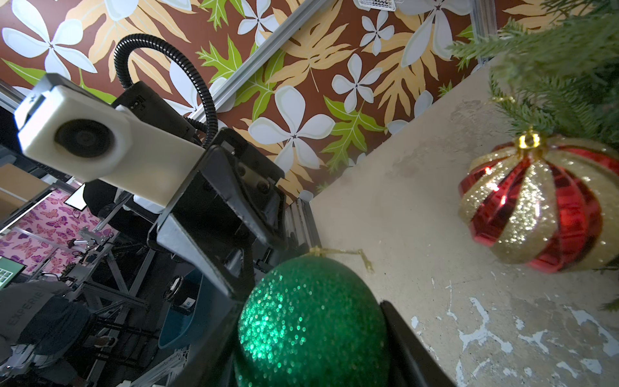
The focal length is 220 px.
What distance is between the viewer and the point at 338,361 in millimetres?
62

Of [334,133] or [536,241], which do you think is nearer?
[536,241]

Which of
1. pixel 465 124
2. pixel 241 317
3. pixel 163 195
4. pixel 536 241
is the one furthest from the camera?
pixel 465 124

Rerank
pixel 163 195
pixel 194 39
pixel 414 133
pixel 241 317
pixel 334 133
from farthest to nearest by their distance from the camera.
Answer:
pixel 334 133 > pixel 414 133 > pixel 194 39 > pixel 163 195 > pixel 241 317

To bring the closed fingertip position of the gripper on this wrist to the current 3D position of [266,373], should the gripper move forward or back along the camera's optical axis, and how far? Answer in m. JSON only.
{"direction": "back", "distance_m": 0.031}

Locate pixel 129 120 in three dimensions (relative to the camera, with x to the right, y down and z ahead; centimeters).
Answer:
(-10.3, -3.9, 12.5)

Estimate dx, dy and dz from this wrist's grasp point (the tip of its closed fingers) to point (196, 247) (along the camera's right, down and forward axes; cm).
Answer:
(-6.6, -2.1, 3.1)

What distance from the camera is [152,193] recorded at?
0.152 m

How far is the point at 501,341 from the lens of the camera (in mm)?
301

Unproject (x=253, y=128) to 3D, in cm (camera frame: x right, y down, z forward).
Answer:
(-16.1, -17.6, 64.1)

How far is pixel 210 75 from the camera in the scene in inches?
21.49

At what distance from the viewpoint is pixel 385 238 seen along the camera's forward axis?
50.0cm

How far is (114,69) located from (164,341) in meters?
0.740

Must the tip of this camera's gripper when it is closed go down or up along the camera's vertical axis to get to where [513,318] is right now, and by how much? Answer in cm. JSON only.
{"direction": "down", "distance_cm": 11.4}

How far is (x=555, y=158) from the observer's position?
0.345ft

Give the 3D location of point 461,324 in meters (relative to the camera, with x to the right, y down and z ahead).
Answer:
(0.238, 0.190, 0.335)

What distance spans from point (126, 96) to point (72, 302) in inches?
120.51

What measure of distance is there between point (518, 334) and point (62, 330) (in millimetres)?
3096

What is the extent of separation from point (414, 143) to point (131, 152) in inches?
25.28

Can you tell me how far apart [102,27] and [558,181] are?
0.734 metres

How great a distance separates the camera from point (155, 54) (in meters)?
0.500

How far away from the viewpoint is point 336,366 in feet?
0.202

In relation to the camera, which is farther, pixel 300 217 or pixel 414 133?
pixel 300 217

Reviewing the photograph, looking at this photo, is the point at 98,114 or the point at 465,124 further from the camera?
the point at 465,124

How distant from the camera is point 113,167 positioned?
0.127 meters

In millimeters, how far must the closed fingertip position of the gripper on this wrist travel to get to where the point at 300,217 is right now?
641

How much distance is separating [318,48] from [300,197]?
0.442m
